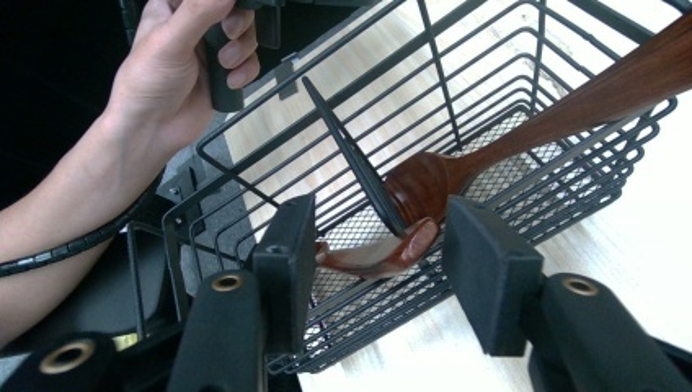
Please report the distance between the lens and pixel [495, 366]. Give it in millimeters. 206
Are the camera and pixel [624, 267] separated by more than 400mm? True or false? False.
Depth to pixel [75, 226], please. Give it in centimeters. 27.0
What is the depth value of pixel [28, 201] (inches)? 10.5
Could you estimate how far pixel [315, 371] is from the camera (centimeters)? 21.7
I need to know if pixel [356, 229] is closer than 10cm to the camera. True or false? False.
